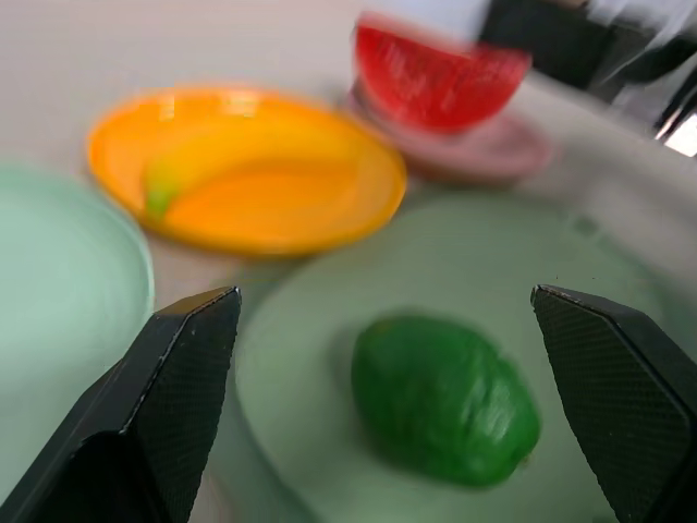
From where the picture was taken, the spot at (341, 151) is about 32.7 centimetres away.
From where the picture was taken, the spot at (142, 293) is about 18.2 centimetres away.
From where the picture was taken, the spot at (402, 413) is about 13.9 centimetres away.
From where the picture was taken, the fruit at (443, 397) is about 13.6 centimetres away.
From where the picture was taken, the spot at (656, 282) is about 29.2 centimetres away.
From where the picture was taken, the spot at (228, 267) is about 21.4 centimetres away.
